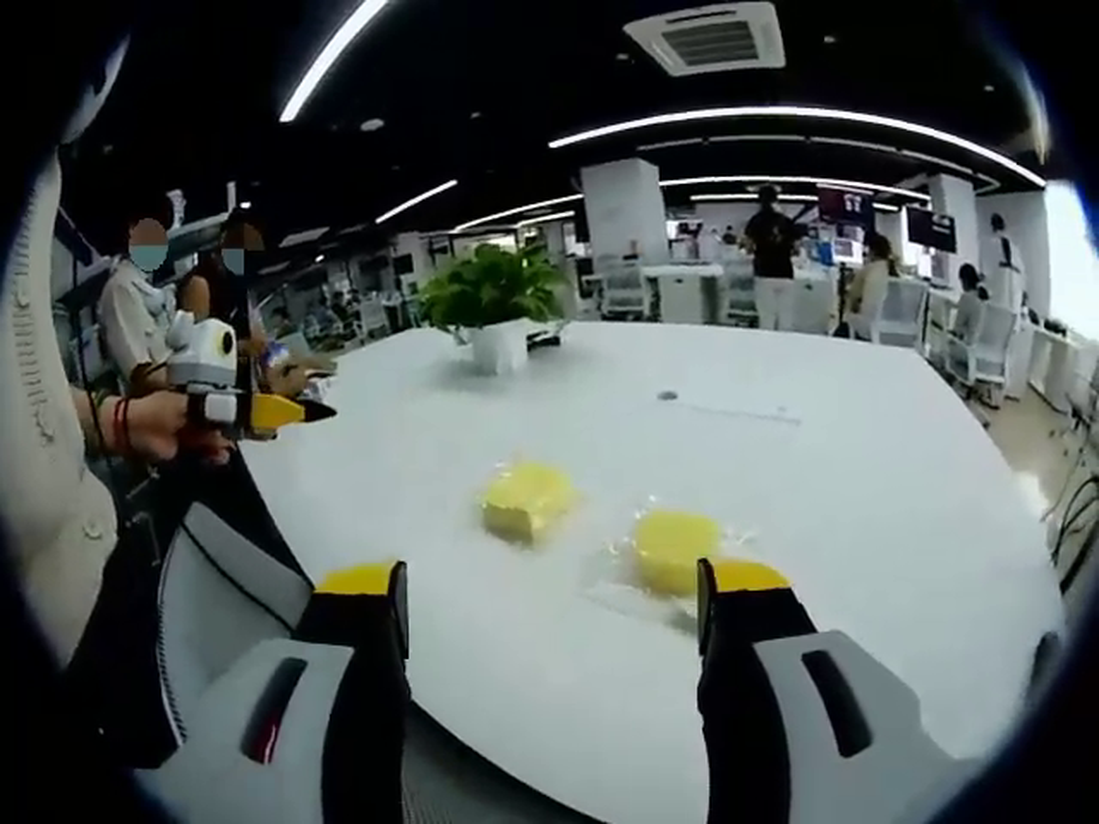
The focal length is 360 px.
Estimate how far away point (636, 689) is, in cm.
20.0
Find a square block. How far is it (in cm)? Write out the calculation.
Position in the image: (529, 496)
Edges: (497, 534), (555, 468)
Span in pixels = √((555 - 497)² + (534 - 468)²) = 88 px
Physical span ≈ 10.1 cm
Depth = focal length × physical span / span in pixels = 360 × 10.1 / 88 = 41.3 cm
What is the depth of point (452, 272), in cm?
82.1
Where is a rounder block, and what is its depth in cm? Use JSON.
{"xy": [677, 550], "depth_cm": 27.8}
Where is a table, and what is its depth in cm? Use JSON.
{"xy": [861, 464], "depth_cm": 35.7}
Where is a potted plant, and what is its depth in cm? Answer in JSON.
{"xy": [491, 296], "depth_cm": 79.1}
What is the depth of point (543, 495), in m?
0.377
